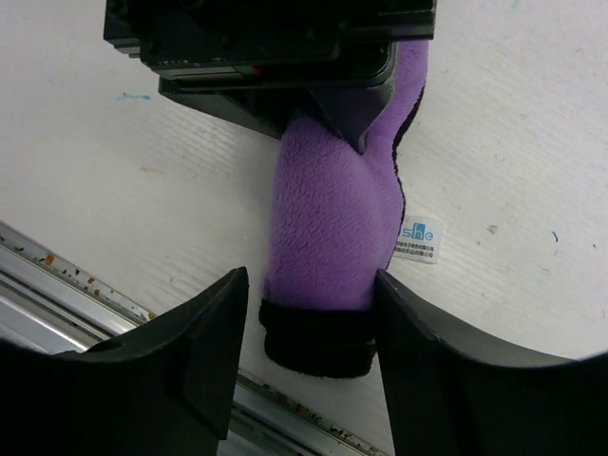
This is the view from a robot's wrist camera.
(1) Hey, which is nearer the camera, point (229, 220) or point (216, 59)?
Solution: Point (216, 59).
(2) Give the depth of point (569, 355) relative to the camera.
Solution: ~17.2 cm.
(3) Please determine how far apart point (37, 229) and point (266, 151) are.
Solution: ~11.3 cm.
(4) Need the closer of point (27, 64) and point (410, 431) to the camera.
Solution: Point (410, 431).
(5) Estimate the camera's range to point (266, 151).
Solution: ~17.9 cm.
